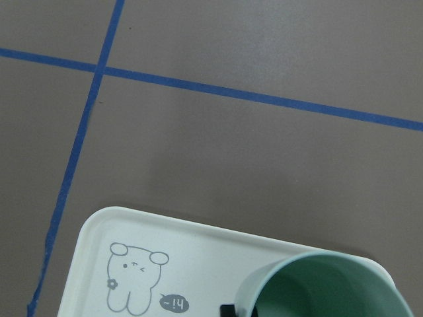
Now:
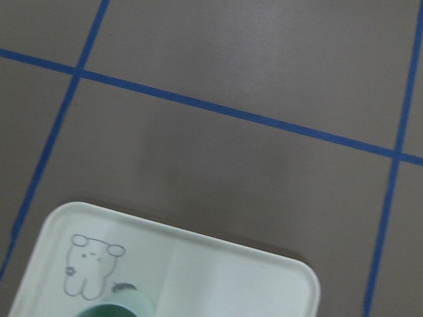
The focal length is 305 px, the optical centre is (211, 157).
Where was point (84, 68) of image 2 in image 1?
[106, 65]
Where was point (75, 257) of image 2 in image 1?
[116, 267]
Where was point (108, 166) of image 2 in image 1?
[141, 165]
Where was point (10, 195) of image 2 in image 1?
[41, 205]
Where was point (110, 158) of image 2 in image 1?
[143, 157]
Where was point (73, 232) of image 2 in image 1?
[111, 240]
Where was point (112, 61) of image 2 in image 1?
[135, 52]
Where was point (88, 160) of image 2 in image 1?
[120, 161]
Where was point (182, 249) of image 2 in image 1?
[231, 251]
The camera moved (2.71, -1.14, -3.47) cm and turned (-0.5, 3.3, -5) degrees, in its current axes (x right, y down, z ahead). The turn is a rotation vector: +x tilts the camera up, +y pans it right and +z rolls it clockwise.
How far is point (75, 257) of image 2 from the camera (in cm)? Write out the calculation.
Match in image 1: (116, 267)
Lens distortion: small
With the camera's turn undone = (116, 267) rotated by (0.5, -3.3, 5) degrees = (87, 257)
Shift in x = 87 - 75 = 12 px
Pixels from centre = 87 - 211 = -124 px
Depth = (focal length * move right - pixels from centre * move ahead) / shift = (305 * 2.71 - (-124) * (-3.47)) / 12 = (826.55 - 430.28) / 12 = 396.27 / 12 = 33.0 cm
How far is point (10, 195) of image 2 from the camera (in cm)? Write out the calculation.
Match in image 1: (41, 205)
Lens distortion: small
With the camera's turn undone = (41, 205) rotated by (0.5, -3.3, 5) degrees = (14, 188)
Shift in y = 188 - 195 = -7 px, too small to triangulate
Depth by eye: about 34.5 cm
